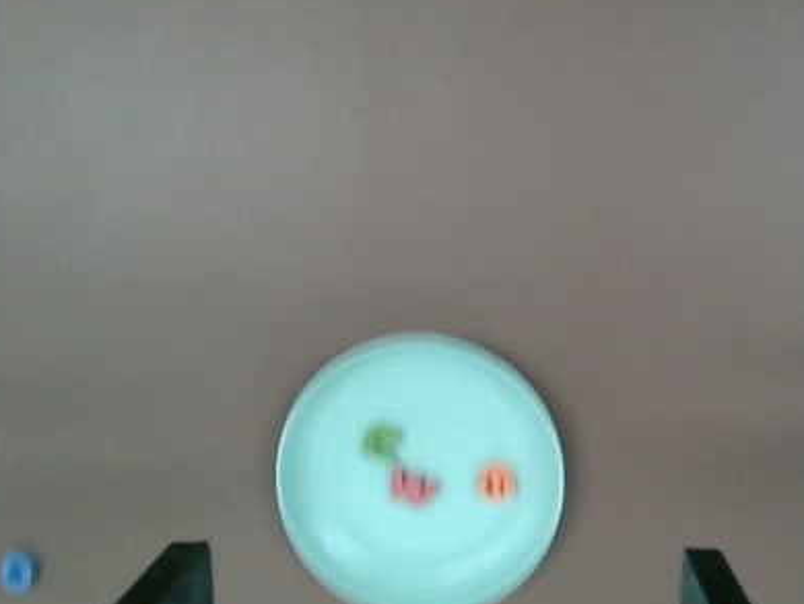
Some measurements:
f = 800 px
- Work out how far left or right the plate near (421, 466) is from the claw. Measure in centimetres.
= 4.5 to the left
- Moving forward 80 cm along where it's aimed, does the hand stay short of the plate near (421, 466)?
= no
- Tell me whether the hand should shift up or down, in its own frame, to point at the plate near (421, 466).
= down
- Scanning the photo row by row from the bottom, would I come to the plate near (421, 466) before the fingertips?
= no
